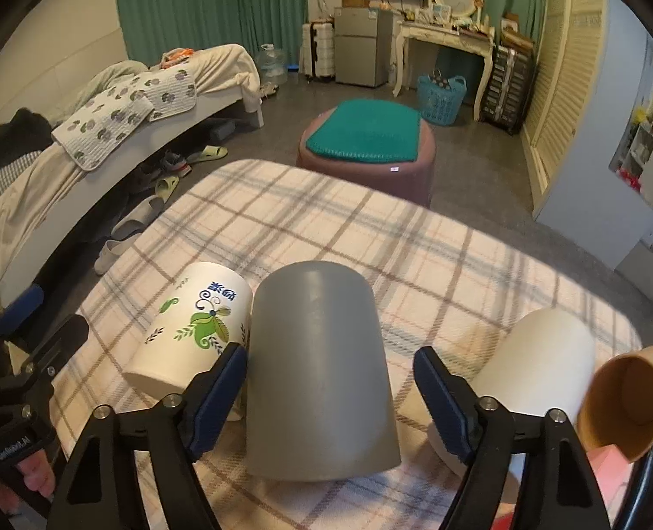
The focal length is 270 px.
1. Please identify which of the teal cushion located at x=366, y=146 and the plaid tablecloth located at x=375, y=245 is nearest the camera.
the plaid tablecloth
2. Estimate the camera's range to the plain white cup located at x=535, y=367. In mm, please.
89 mm
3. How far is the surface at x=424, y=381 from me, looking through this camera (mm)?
92 mm
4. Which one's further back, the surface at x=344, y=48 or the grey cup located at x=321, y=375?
the surface at x=344, y=48
